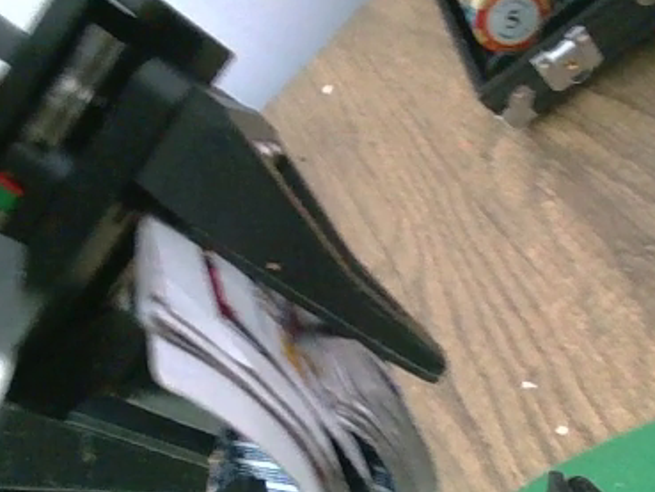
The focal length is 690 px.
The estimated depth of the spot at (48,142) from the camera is 12.6 centimeters.
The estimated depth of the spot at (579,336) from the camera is 28.4 centimeters.
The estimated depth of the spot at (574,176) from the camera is 32.4 centimeters.
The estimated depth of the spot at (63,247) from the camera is 12.5 centimeters.
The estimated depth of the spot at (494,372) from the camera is 30.6 centimeters.
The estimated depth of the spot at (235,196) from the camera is 12.7 centimeters.
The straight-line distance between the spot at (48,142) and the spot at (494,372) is 23.1 centimeters.
